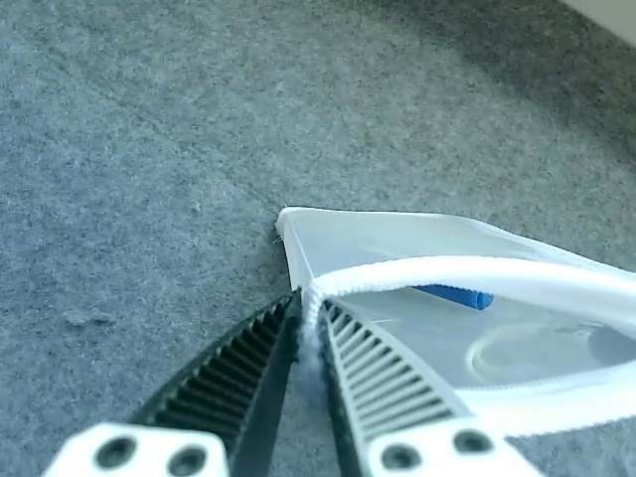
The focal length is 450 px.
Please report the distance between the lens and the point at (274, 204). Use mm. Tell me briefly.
319 mm or so.

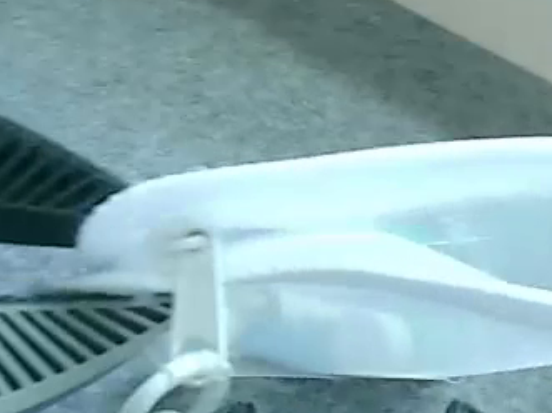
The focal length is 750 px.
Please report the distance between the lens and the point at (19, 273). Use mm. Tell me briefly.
333 mm or so.

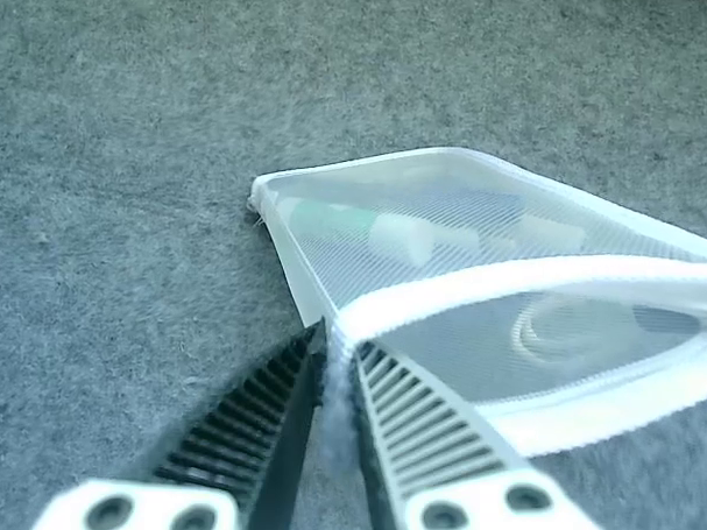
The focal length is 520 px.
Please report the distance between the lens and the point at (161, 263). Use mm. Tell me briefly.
298 mm or so.

